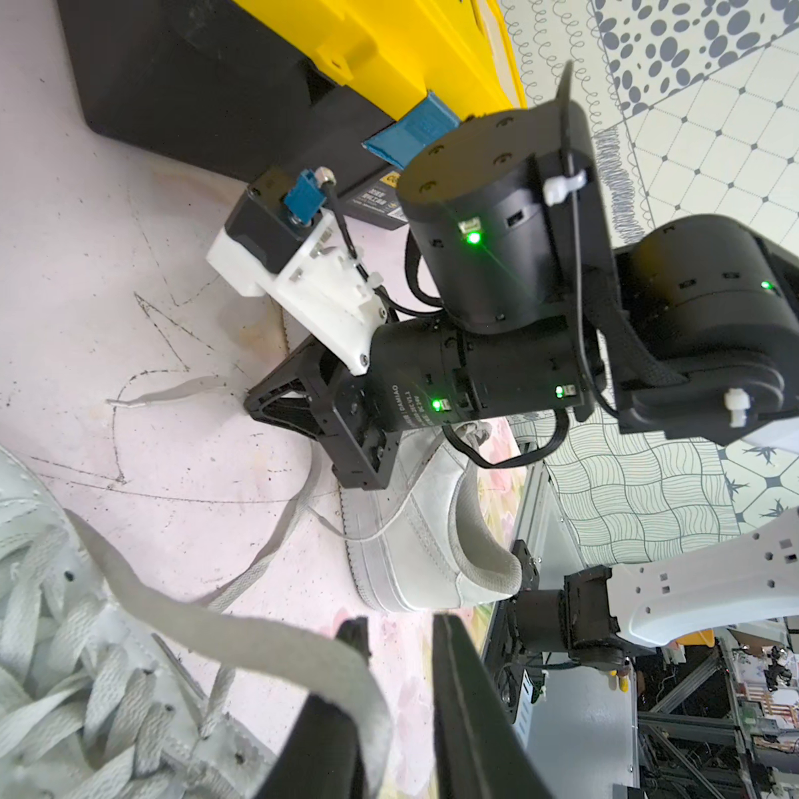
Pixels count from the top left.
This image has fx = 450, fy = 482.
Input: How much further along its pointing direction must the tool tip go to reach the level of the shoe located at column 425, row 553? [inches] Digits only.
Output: 6.7
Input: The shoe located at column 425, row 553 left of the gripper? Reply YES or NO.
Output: NO
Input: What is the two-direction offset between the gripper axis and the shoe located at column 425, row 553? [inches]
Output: 0.7 right and 5.9 down
